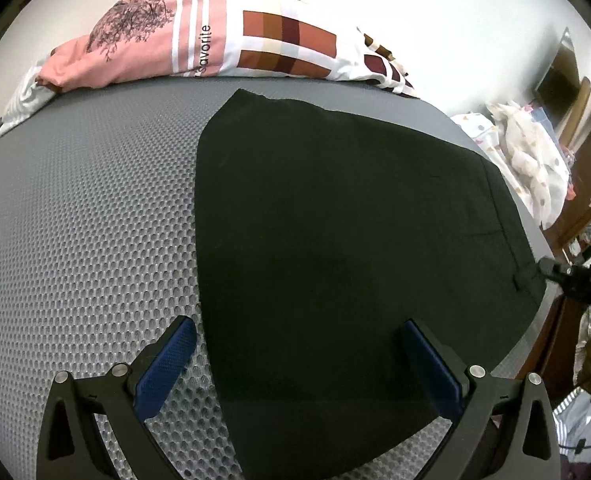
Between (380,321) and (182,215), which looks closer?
(380,321)

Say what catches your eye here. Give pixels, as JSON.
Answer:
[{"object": "grey mesh bed", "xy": [84, 225]}]

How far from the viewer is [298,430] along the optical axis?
0.258 ft

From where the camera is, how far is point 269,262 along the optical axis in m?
0.113

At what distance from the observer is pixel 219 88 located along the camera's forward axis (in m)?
0.275

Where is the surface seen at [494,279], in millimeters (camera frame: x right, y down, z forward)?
(152, 29, 137)

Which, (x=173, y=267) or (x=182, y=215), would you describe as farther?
(x=182, y=215)

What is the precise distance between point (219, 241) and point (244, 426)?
0.087 m

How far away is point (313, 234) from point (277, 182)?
0.123 ft

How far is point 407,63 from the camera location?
535mm

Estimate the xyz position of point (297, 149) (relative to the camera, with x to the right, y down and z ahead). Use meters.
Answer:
(0.001, -0.058, 0.149)

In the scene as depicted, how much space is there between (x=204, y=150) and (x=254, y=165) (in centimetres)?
4.2

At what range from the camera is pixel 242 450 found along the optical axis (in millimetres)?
74

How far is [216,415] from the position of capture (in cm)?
8.9

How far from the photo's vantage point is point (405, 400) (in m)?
0.088

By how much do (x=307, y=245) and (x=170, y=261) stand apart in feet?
0.261

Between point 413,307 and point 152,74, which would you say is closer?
point 413,307

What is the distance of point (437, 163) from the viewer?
0.577ft
